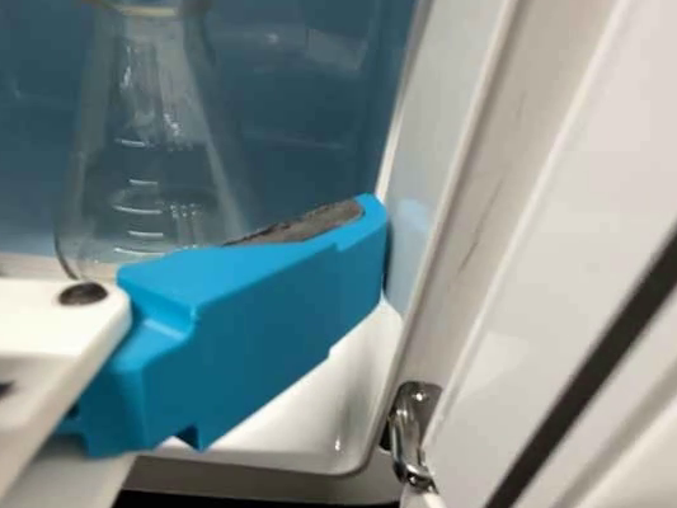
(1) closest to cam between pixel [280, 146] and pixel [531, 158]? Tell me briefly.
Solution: Pixel [531, 158] is the nearer one.
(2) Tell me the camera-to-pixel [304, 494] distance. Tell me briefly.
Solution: I'd say 183 mm.
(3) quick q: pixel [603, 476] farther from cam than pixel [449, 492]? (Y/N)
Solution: N
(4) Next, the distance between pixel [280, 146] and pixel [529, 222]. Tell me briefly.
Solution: I get 220 mm.
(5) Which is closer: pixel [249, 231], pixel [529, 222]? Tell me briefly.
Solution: It looks like pixel [529, 222] is nearer.
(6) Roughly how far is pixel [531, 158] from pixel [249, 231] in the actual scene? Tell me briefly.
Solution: 169 mm or so.
